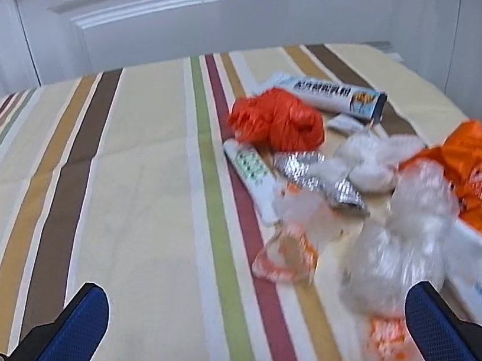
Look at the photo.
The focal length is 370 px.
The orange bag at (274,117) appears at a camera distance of 0.267 metres.
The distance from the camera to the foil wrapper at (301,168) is 0.252 metres.
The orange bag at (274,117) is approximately 0.046 metres in width.
